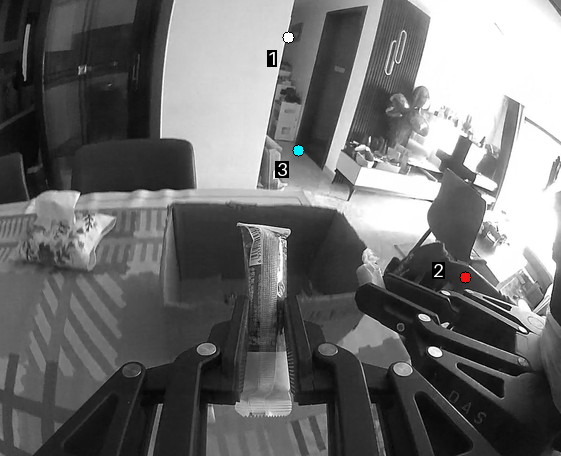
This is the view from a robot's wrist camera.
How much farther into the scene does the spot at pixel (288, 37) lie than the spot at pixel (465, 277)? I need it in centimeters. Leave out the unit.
286.9
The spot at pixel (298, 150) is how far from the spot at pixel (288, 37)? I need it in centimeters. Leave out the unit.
225.3
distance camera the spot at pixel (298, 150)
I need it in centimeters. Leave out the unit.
327.3
